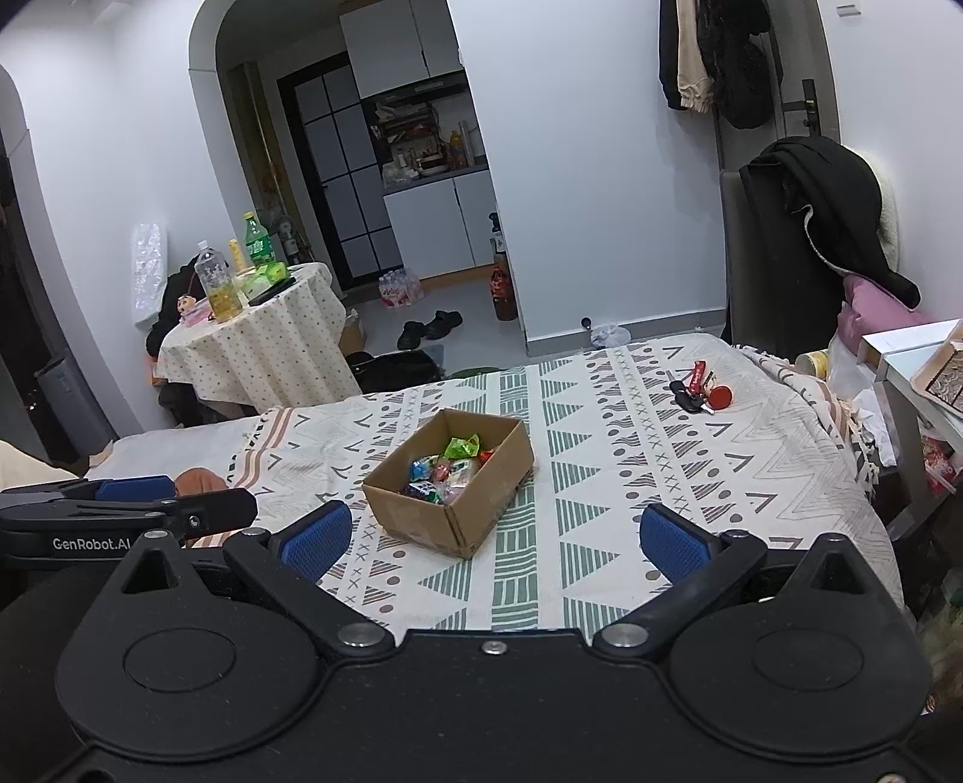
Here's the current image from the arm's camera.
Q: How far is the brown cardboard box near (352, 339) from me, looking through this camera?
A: 236.1 cm
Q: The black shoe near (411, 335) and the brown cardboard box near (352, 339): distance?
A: 35.1 cm
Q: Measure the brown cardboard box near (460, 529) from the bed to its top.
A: 9.9 cm
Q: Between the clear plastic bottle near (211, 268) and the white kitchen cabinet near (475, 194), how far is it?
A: 209.3 cm
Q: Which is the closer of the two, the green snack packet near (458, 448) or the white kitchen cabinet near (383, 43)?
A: the green snack packet
